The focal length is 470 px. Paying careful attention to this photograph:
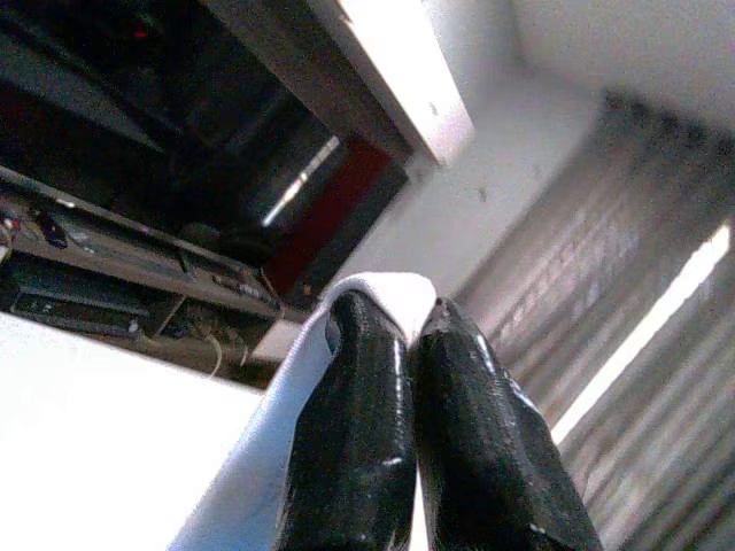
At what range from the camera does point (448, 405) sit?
0.065 m

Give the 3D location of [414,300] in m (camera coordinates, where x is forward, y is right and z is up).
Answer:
(0.090, 0.009, -0.006)

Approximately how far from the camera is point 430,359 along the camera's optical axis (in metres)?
0.074

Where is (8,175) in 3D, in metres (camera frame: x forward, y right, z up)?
(0.998, -0.773, 0.208)

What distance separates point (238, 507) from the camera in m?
0.090

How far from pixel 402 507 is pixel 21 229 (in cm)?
118.2

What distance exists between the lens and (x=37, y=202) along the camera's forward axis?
1.048 meters

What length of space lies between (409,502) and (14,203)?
122.4 cm

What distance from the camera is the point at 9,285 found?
976mm

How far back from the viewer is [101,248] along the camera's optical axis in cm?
112.4

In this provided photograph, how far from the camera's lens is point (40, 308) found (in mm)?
1023

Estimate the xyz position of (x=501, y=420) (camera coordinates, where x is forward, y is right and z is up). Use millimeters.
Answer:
(62, 18, -20)

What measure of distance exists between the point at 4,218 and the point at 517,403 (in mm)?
1187

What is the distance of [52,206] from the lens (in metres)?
1.084

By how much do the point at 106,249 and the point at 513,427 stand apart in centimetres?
126.5

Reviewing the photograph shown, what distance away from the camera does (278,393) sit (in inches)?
3.80

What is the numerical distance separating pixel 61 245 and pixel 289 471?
46.56 inches
